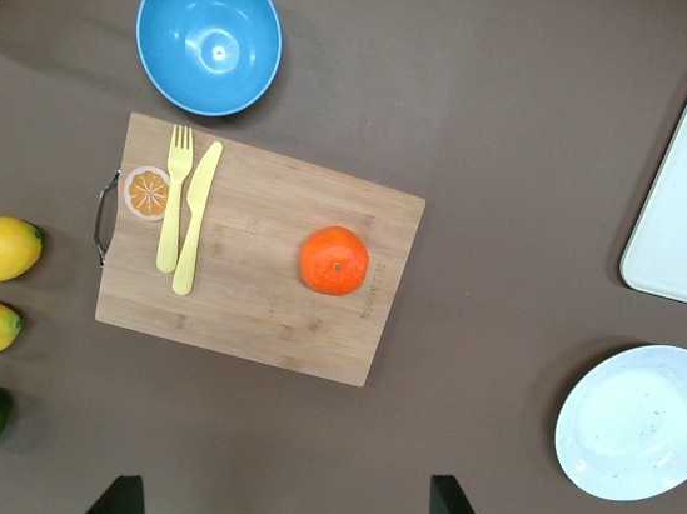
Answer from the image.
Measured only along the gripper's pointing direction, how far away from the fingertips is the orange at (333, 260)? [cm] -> 33.7
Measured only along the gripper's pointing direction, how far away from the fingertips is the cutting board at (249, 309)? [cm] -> 40.7
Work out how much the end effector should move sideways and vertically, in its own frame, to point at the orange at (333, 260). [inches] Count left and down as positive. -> [-0.9, -3.0]
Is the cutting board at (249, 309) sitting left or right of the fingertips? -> left
